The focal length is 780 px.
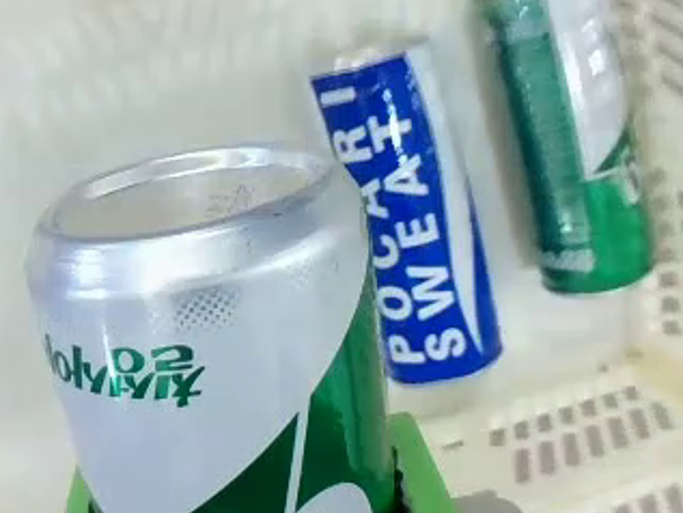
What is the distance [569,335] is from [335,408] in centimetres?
28.6

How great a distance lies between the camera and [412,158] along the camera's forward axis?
29.9 cm

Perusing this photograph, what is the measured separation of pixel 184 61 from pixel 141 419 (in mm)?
226

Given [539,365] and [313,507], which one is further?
[539,365]

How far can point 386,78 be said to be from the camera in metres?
0.291

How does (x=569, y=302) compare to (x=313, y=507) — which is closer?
(x=313, y=507)

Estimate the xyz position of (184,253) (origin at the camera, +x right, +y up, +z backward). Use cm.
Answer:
(-2.0, 0.0, -9.6)

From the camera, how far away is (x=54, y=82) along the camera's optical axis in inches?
11.36

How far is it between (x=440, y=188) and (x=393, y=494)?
19.7 centimetres

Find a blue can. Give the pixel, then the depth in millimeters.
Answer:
(419,242), 307 millimeters

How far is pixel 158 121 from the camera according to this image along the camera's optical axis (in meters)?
0.303

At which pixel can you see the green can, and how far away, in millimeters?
[251,477], 104 millimeters

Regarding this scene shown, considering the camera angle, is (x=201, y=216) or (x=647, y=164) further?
(x=647, y=164)

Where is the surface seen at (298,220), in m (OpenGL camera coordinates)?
(-0.006, 0.005, -0.102)

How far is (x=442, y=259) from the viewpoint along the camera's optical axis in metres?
0.311

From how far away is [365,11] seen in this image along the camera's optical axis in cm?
31.5

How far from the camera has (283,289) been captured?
0.101m

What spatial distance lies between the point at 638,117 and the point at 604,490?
6.11 inches

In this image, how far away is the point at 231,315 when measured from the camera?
98 millimetres
